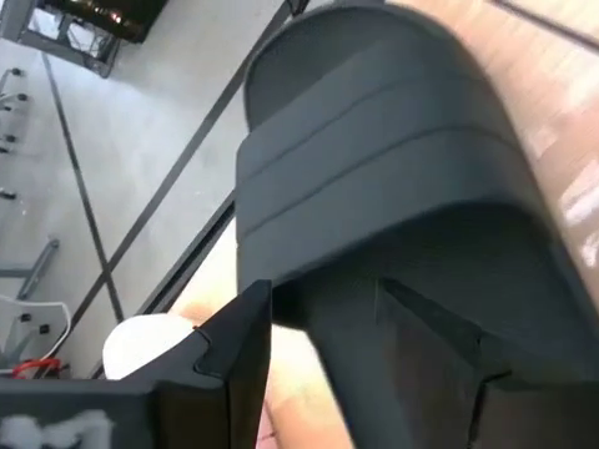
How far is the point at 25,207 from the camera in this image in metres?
2.983

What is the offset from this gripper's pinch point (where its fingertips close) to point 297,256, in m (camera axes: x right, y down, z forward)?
(-0.007, -0.010, 0.015)

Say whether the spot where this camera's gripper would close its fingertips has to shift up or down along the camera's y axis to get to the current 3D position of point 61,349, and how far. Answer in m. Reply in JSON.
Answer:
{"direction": "down", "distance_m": 0.740}

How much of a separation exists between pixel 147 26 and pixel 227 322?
2424 millimetres

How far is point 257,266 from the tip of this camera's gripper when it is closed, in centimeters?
3.1

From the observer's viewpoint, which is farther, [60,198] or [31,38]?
[60,198]

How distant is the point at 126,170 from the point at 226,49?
34.39 inches

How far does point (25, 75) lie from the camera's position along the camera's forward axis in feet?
10.890

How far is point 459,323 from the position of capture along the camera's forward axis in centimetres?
7.8

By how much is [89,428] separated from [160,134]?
6.789ft

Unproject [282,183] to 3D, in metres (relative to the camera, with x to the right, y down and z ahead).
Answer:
(-0.006, -0.014, 0.136)

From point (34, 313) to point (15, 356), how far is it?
0.303 metres

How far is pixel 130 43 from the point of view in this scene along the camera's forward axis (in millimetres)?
2242

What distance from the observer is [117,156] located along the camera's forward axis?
2192 millimetres

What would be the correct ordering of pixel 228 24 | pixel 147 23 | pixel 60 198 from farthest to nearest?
pixel 60 198 → pixel 147 23 → pixel 228 24

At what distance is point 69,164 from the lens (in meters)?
2.576

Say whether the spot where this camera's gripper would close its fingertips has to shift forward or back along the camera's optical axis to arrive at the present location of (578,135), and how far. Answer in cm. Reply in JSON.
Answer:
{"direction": "forward", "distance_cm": 2.7}

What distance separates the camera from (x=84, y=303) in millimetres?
2239

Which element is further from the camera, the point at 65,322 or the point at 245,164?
the point at 65,322

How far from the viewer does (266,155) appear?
0.144m

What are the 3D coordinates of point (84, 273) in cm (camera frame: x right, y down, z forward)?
(-124.5, 28.5, 227.3)

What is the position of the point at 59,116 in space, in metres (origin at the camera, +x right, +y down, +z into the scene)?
(-1.698, -0.762, 2.775)

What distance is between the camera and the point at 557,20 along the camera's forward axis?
0.472ft

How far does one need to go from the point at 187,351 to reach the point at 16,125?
163.01 inches

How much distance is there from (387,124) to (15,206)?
381.4 centimetres

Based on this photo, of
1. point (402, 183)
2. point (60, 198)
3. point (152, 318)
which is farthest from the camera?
point (60, 198)

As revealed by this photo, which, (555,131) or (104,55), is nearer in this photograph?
(555,131)
